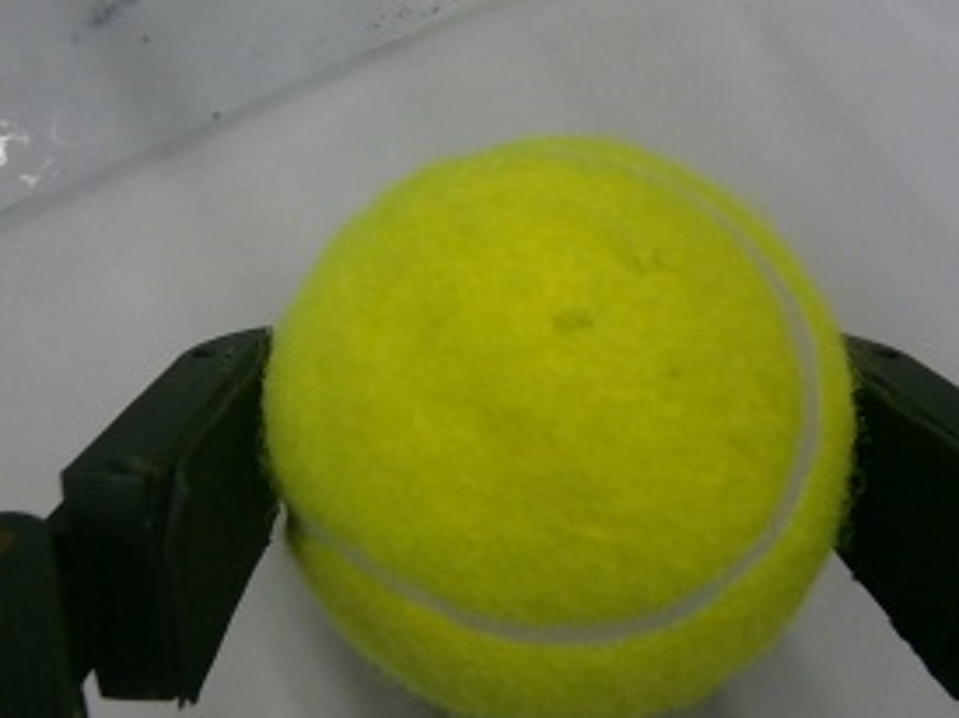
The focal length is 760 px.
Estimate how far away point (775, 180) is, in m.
0.14
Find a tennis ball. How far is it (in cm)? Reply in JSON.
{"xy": [558, 411], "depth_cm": 6.8}
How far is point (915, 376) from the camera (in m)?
0.08
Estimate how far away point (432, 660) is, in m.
0.07
